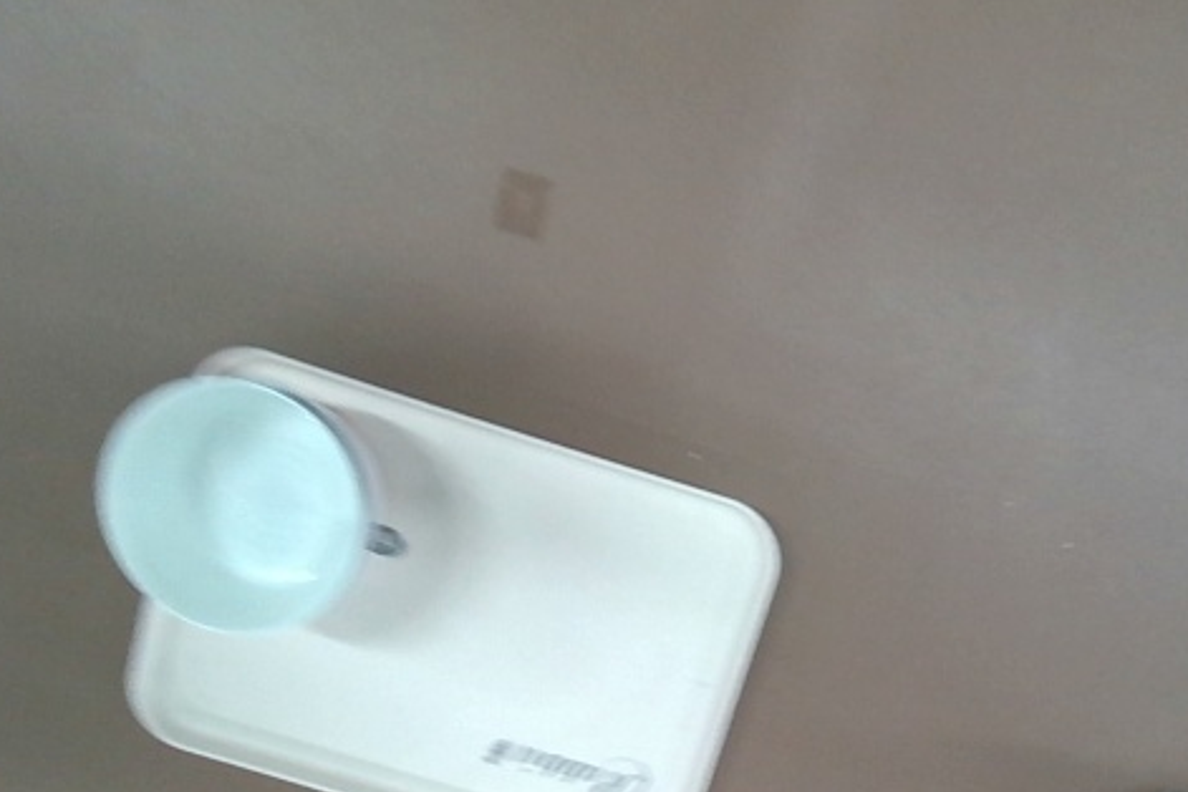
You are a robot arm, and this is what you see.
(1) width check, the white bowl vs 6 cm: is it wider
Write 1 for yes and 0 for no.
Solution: 1
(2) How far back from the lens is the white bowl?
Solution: Roughly 48.2 cm
